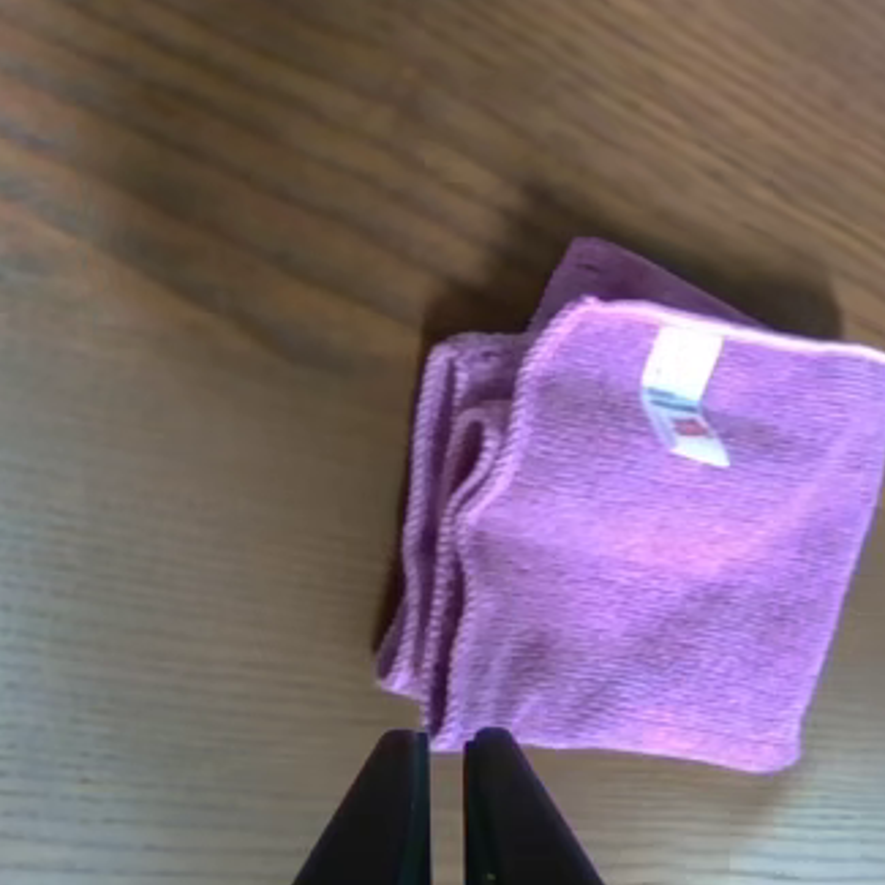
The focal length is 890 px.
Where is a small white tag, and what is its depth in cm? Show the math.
Location: (687, 347)
Endpoints: (679, 327), (687, 457)
Apparent span = √((687 − 679)² + (457 − 327)²) = 130 px
True span ≈ 3.4 cm
Depth = focal length × true span ÷ apparent span = 890 × 3.4 ÷ 130 = 23.3 cm
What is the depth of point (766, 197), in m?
0.285
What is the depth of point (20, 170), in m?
0.193
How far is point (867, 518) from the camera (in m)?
0.270
